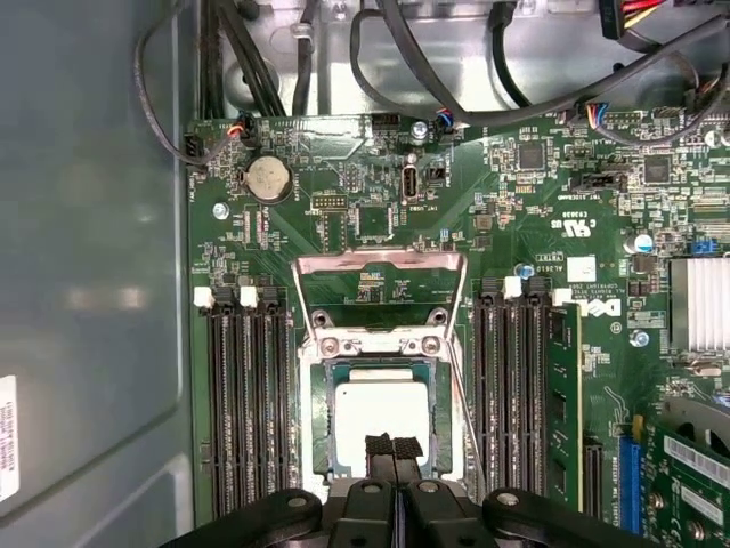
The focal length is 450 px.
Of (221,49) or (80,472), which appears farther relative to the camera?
(221,49)

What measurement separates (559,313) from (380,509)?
12.9cm

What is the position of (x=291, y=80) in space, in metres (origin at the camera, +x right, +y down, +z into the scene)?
(-0.038, -0.102, 0.230)

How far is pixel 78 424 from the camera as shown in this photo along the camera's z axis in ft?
0.451

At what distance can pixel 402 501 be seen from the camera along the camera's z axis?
115mm

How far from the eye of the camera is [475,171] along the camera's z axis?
0.210 m

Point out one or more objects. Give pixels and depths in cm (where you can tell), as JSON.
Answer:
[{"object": "cpu cover", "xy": [339, 262]}, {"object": "case wall", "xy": [90, 287], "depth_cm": 14.6}, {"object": "green board", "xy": [341, 184], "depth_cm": 21.2}]

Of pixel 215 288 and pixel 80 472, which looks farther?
pixel 215 288

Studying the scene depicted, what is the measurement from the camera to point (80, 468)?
0.453 feet

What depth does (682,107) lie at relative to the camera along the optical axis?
20.7 cm

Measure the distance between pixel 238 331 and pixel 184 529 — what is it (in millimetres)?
98

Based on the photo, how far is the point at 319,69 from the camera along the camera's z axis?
0.744ft

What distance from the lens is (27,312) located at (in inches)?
4.71

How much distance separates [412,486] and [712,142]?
8.28 inches

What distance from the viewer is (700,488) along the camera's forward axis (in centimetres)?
16.0

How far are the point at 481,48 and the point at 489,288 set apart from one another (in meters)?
0.120

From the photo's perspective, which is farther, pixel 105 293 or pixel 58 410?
pixel 105 293

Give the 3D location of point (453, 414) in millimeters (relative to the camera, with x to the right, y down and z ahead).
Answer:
(41, 63, 210)
